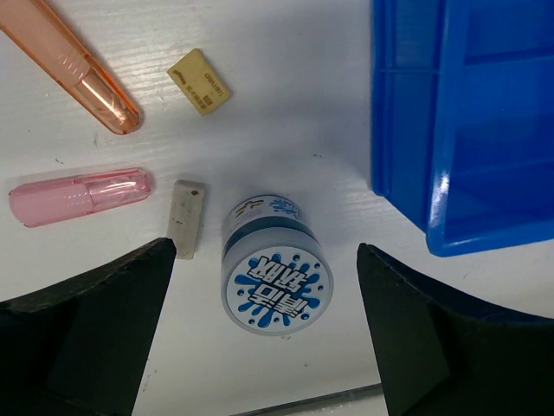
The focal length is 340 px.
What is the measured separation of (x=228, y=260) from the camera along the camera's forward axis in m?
0.187

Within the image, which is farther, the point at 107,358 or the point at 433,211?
the point at 433,211

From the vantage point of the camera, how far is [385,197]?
23.5 centimetres

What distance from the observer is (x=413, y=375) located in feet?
0.291

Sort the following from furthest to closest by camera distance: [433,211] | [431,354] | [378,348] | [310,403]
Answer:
[310,403] > [433,211] > [378,348] > [431,354]

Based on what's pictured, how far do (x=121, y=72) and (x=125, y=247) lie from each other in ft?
0.383

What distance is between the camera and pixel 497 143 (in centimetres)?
24.8

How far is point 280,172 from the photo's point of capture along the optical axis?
23.6 cm

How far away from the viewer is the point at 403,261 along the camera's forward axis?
281 mm

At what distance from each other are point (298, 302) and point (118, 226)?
0.135m

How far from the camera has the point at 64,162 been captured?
213mm

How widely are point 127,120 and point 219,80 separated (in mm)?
60

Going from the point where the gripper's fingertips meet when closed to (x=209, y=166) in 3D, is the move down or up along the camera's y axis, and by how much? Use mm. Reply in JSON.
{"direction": "up", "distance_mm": 46}

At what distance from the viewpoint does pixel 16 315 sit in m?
0.066

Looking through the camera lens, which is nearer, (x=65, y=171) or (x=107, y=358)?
(x=107, y=358)

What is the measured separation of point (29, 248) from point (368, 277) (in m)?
0.228

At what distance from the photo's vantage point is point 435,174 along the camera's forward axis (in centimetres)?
16.1

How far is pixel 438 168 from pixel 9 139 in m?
0.243

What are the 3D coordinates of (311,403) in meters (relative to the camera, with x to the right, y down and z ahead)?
(0.034, 0.189, 0.332)

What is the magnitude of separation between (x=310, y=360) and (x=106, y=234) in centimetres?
20.5

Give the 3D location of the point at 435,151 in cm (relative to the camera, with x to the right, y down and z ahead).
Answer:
(7.4, -2.8, 15.7)

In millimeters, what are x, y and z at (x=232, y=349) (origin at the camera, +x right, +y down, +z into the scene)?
(-38, 119, 291)

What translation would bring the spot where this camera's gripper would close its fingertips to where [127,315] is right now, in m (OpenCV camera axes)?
(-0.041, 0.016, -0.042)

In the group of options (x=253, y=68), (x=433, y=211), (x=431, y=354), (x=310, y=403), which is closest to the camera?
(x=431, y=354)

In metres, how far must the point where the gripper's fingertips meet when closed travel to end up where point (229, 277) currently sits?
0.042

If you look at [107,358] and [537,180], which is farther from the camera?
[537,180]

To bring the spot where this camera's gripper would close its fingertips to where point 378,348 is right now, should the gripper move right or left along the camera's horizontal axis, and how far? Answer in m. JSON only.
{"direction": "right", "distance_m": 0.042}
